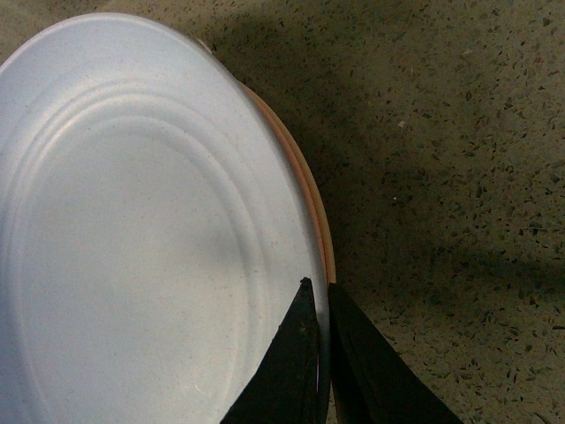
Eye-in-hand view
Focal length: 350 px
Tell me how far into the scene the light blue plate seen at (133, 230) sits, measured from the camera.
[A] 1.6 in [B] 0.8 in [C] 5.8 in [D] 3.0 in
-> C
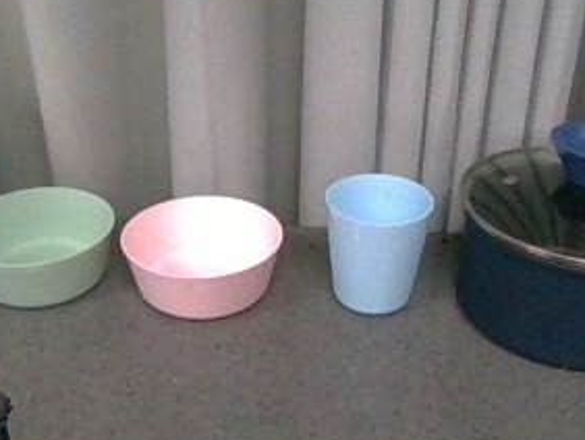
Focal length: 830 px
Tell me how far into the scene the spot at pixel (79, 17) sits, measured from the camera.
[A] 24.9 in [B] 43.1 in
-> A
